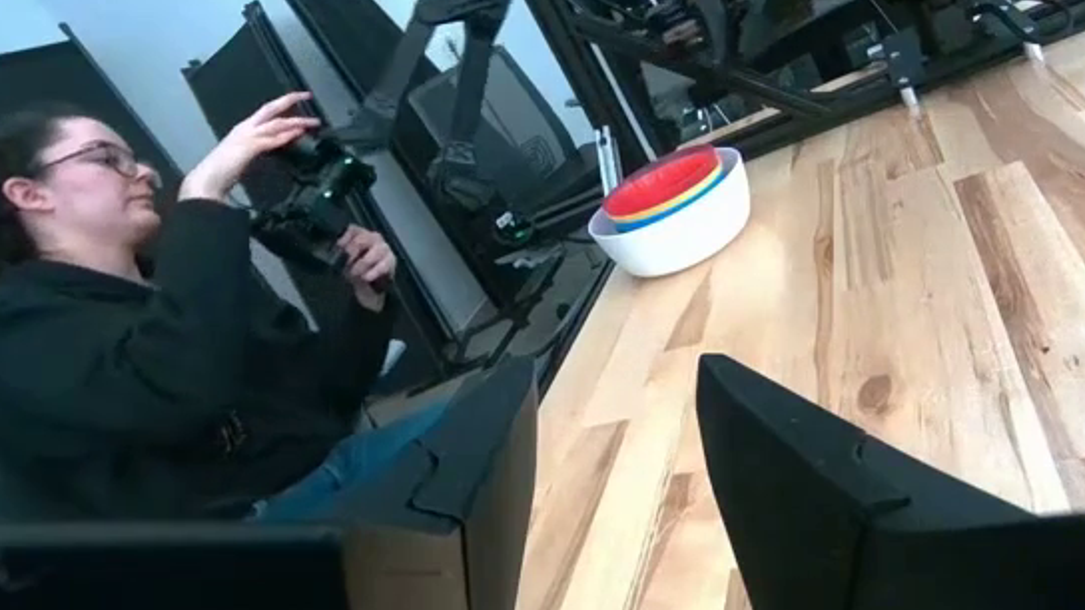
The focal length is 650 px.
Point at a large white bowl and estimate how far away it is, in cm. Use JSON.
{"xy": [683, 238], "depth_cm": 57.3}
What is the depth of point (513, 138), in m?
2.999
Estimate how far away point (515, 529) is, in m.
0.084
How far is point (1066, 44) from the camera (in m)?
0.581
